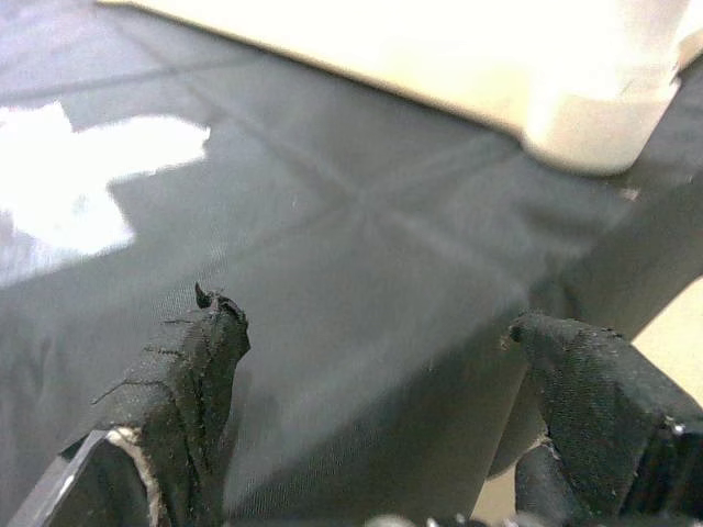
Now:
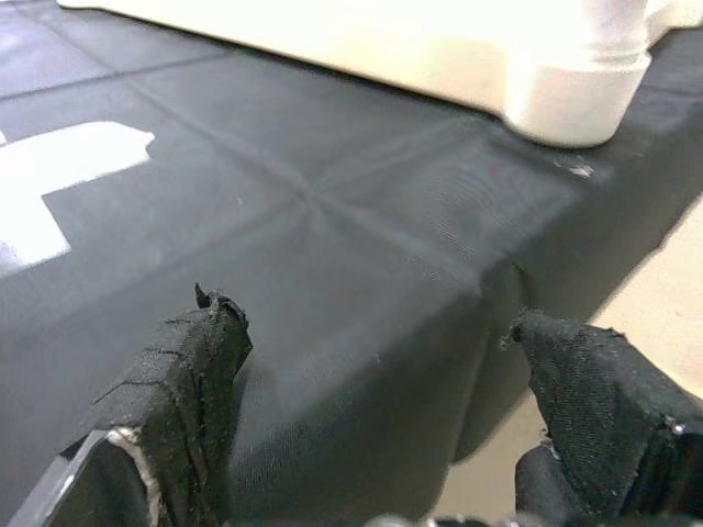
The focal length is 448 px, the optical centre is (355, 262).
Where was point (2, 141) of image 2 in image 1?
[69, 128]
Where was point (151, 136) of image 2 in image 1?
[208, 132]
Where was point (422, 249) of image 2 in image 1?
[468, 261]
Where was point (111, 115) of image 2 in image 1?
[169, 109]
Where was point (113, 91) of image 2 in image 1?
[169, 86]
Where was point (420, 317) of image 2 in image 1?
[466, 326]
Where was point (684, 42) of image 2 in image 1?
out of view
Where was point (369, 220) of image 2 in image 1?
[417, 228]
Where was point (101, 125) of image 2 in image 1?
[159, 119]
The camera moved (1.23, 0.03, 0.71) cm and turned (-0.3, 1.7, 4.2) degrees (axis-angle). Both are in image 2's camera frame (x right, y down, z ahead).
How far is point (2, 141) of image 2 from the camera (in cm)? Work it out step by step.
In image 1: (69, 128)
Lens distortion: small
With the camera's turn undone = (69, 128) rotated by (0.3, -1.7, -4.2) degrees = (40, 145)
Disparity in x = 40 - 2 = 38 px
Pixels from centre = 40 - 355 = -315 px
Depth = (focal length × move right - pixels from centre × move ahead) / disparity = (448 × 1.23 - (-315) × 0.71) / 38 = (551.04 - (-223.65)) / 38 = 774.69 / 38 = 20.4 cm
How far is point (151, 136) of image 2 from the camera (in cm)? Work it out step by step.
In image 1: (208, 132)
Lens distortion: small
With the camera's turn undone = (208, 132) rotated by (0.3, -1.7, -4.2) degrees = (184, 140)
Disparity in x = 184 - 151 = 33 px
Pixels from centre = 184 - 355 = -171 px
Depth = (focal length × move right - pixels from centre × move ahead) / disparity = (448 × 1.23 - (-171) × 0.71) / 33 = (551.04 - (-121.41)) / 33 = 672.45 / 33 = 20.4 cm
